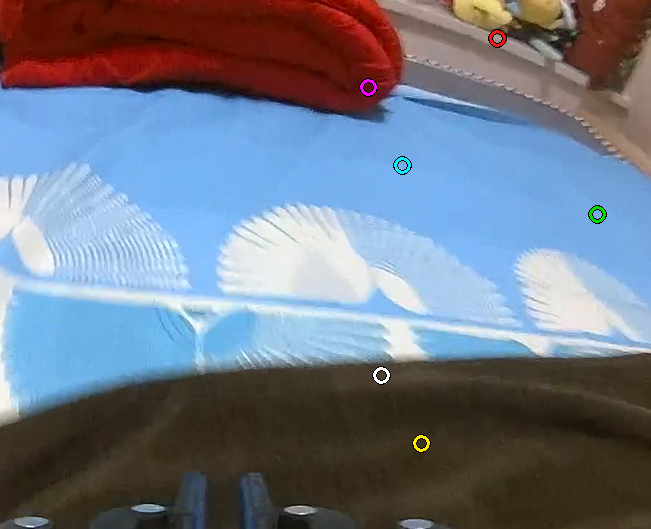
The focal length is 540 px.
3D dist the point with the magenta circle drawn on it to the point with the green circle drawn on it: 41.7 cm
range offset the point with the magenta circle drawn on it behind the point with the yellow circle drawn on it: 43.6 cm
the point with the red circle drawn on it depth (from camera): 125.8 cm
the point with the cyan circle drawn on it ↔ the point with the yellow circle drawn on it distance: 43.9 cm
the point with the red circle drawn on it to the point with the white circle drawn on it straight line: 119.4 cm
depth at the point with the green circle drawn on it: 80.2 cm
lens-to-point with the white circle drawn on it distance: 36.3 cm
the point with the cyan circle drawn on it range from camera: 68.5 cm
